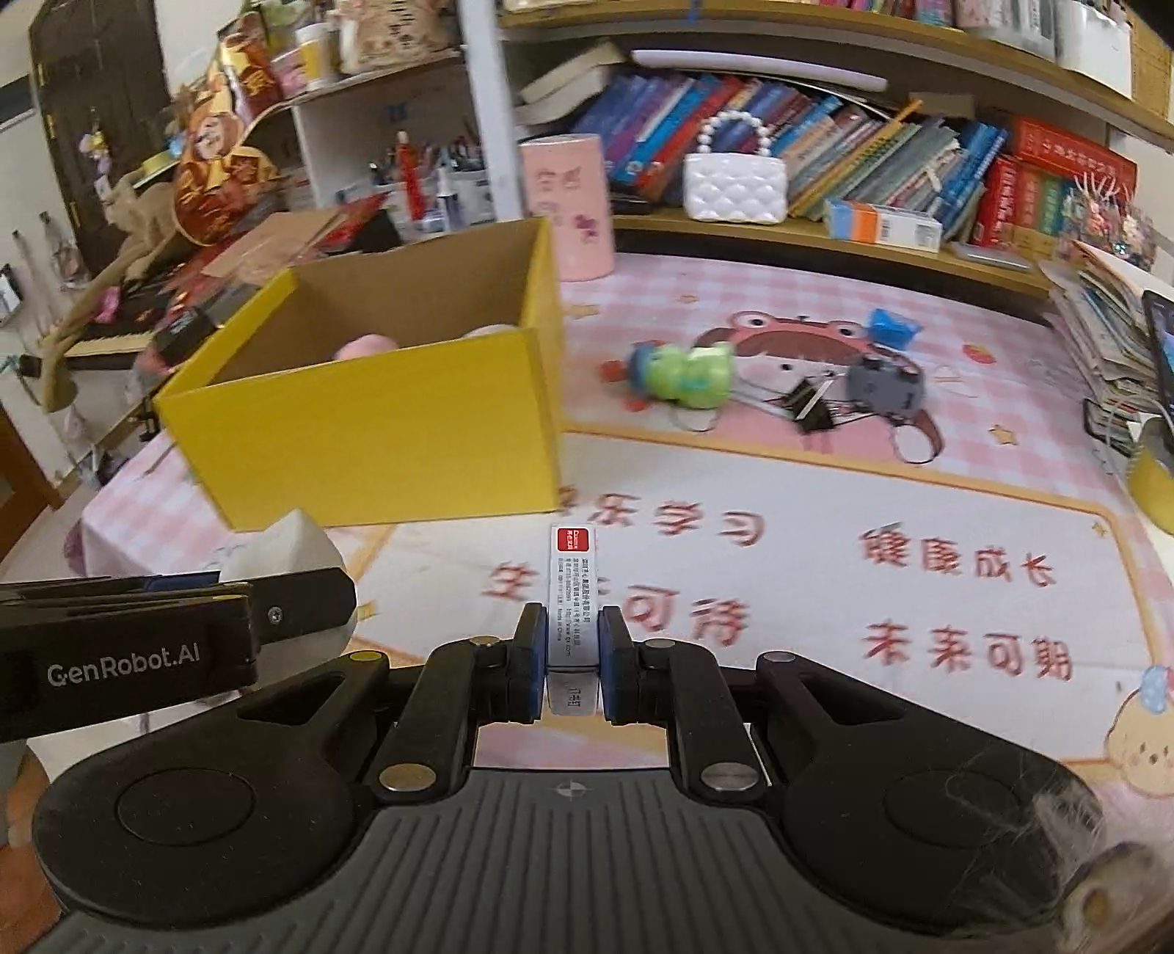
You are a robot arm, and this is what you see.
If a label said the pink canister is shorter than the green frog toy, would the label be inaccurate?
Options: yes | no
yes
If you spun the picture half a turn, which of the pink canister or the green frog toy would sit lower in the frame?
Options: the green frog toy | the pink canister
the pink canister
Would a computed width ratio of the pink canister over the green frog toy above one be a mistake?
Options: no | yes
no
